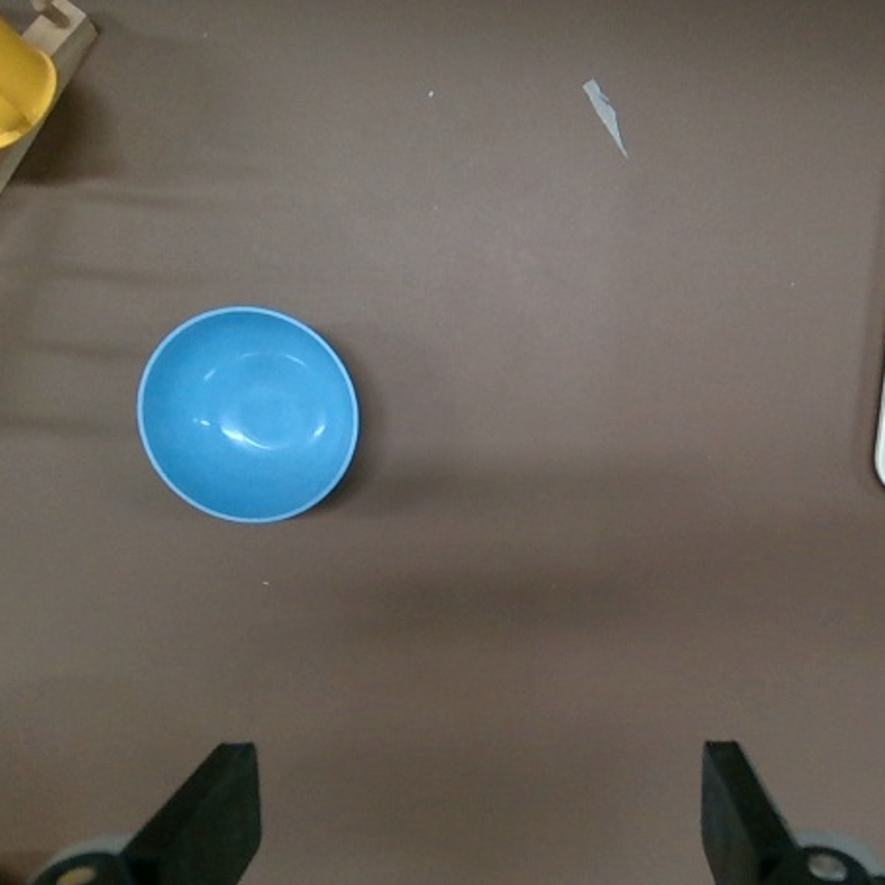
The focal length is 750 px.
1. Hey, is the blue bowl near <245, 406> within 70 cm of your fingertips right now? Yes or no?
Yes.
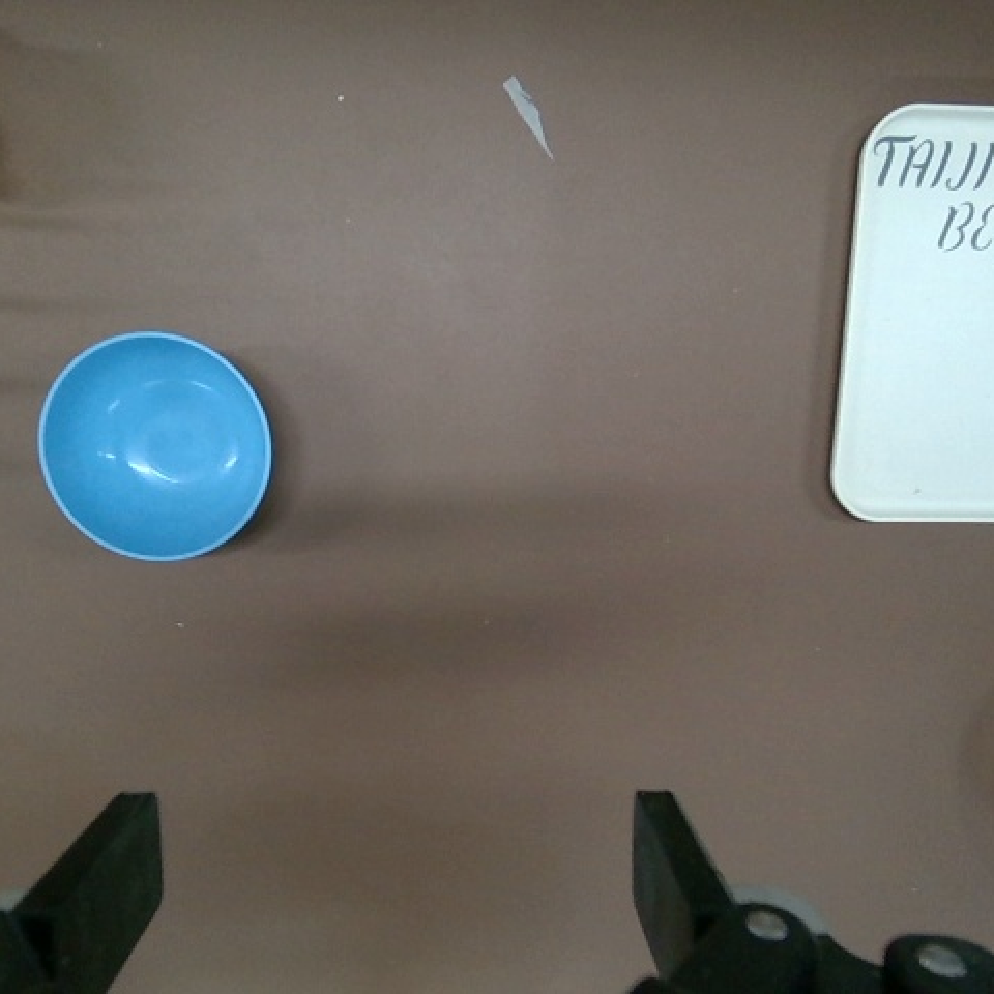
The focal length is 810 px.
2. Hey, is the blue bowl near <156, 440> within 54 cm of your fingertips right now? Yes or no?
Yes.
